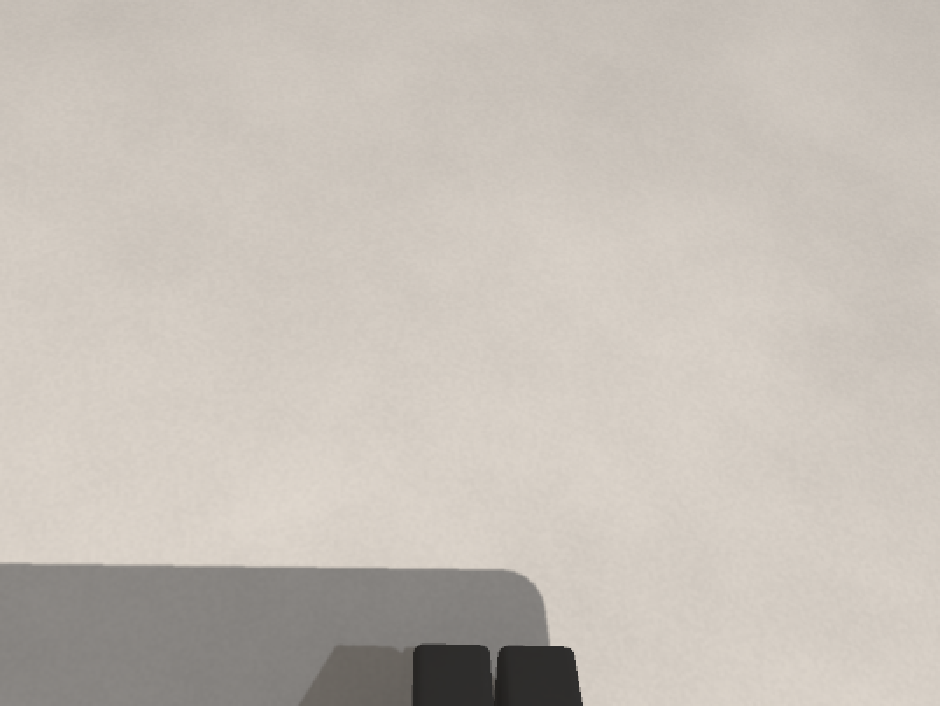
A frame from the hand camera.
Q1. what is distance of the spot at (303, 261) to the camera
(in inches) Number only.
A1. 6.3

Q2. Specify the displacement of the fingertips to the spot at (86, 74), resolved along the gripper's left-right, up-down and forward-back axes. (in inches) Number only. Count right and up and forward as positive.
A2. [-2.5, 1.8, 3.4]

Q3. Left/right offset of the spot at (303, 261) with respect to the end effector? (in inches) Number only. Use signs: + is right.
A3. -1.0

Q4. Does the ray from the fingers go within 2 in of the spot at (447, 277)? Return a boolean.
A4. true

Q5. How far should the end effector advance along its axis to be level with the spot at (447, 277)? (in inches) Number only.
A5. 2.4

